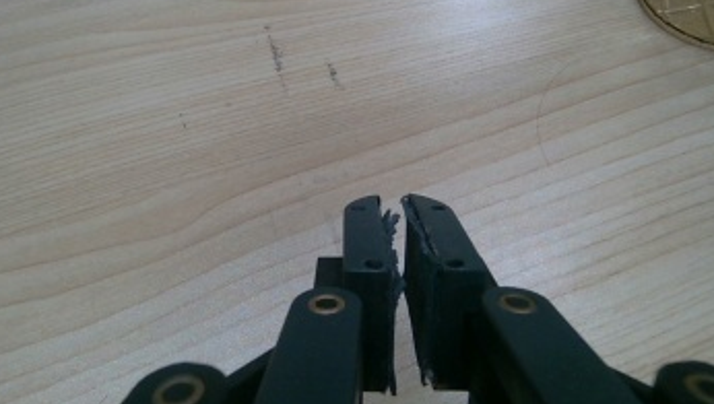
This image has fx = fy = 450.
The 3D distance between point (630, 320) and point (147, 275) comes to 15.1 cm.
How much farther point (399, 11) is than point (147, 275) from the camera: 5.9 cm.
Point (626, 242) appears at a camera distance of 14.8 cm.
